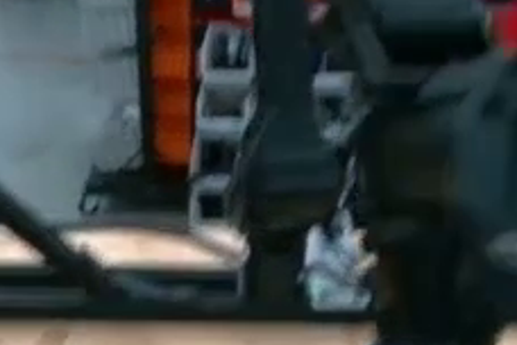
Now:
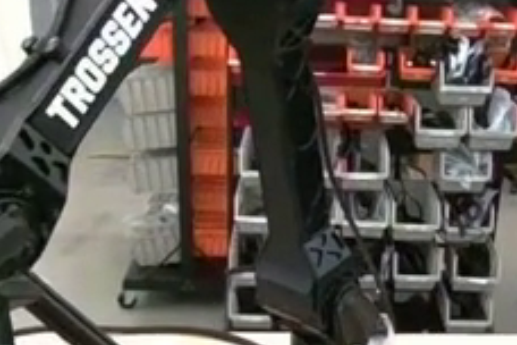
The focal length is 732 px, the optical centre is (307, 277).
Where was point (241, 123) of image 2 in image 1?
[204, 22]
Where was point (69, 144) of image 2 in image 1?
moved
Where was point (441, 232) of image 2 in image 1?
hidden
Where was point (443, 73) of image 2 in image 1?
out of view
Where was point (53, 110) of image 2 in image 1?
moved
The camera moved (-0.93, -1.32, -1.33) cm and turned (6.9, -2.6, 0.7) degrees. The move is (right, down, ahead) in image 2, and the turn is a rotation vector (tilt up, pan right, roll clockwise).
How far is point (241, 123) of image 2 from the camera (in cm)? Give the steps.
Same point in image 1: (204, 22)
Lens distortion: small
Without the rotation = (204, 22) rotated by (-6.9, 2.6, -0.7) degrees = (238, 119)
Parallax in y = 119 − 123 = -4 px, too small to triangulate
Estimated depth ≈ 239.3 cm
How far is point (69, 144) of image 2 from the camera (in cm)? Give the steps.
Same point in image 1: it moved, so can't triangulate
Estimated depth ≈ 39.2 cm
